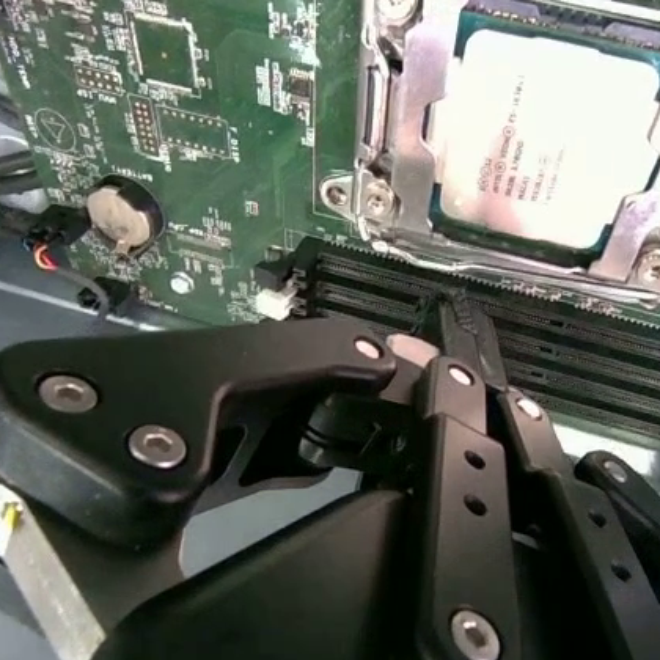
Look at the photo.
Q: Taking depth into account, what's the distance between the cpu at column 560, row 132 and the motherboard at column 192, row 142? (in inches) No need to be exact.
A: 4
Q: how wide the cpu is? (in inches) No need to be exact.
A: 2
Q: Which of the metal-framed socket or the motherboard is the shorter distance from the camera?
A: metal-framed socket
